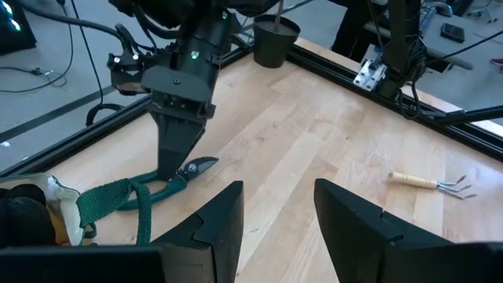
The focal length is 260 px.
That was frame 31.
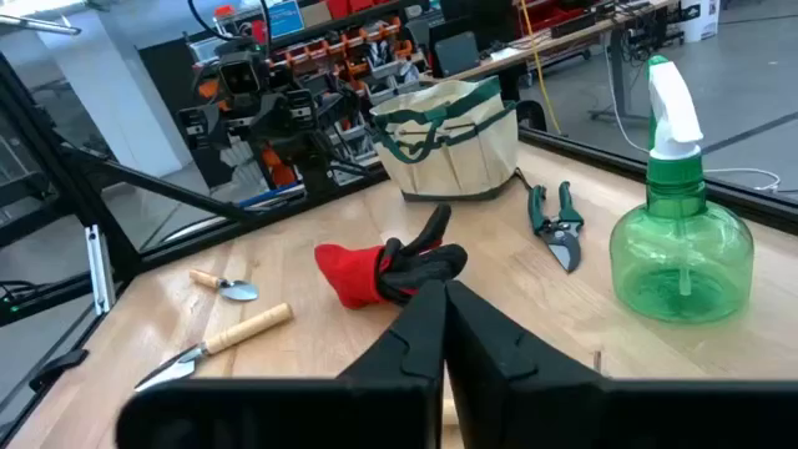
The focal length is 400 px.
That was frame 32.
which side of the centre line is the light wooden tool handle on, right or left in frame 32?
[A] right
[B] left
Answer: B
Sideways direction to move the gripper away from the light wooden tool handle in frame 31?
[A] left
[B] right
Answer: A
